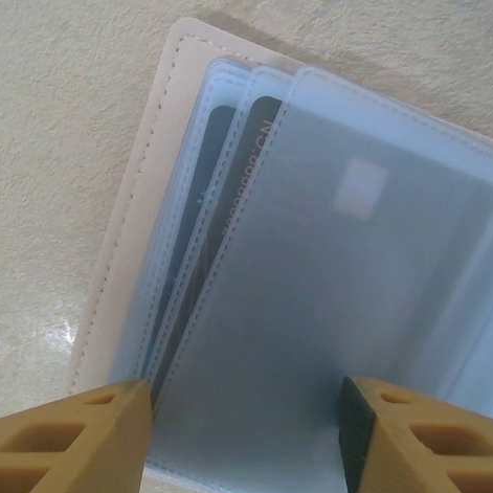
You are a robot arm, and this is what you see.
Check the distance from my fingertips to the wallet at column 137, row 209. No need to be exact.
approximately 51 mm
